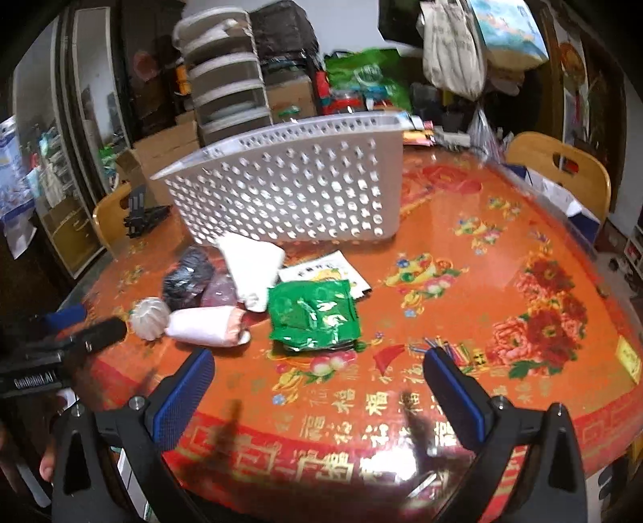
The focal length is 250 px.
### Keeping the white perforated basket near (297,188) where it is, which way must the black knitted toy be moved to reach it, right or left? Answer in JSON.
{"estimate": "right"}

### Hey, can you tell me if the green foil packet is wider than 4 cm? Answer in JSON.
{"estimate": true}

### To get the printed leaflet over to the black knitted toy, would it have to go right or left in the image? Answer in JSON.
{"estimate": "left"}

